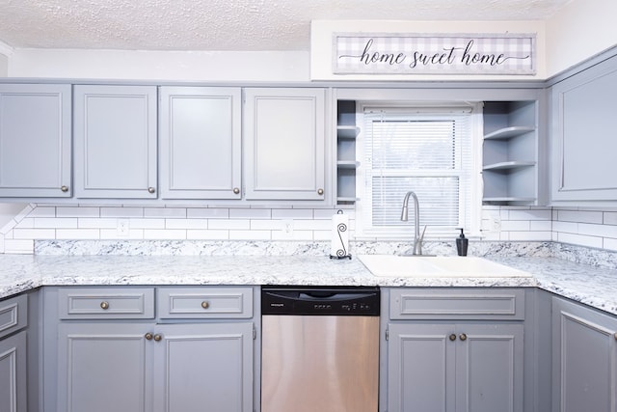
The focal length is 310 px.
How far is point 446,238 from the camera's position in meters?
2.21

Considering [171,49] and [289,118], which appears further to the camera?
[171,49]

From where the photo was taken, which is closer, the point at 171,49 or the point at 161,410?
the point at 161,410

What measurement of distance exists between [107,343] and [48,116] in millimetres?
1345

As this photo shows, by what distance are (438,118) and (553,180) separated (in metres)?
0.80

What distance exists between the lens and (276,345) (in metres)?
1.58

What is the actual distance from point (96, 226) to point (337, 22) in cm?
206

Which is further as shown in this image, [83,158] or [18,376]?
[83,158]

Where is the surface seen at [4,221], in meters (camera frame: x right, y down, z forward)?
(-2.07, 0.11, 2.15)

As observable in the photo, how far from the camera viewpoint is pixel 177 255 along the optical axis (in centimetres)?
214

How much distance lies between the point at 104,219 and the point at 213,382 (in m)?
1.36

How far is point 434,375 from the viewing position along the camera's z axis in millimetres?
1561

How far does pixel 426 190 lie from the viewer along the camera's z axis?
2.25m

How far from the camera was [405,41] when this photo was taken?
6.07 ft

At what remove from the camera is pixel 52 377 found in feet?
5.17

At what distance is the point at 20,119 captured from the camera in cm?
183

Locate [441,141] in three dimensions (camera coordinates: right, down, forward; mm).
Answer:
(946, -461, 2248)

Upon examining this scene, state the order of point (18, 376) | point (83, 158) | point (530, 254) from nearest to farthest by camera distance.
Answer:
point (18, 376)
point (83, 158)
point (530, 254)

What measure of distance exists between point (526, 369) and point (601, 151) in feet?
3.67

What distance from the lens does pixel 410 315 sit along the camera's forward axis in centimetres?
158

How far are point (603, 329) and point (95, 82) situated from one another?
8.98 feet

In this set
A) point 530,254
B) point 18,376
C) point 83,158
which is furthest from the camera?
point 530,254

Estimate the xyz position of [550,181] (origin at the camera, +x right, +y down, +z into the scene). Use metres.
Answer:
(1.42, -0.14, 1.85)
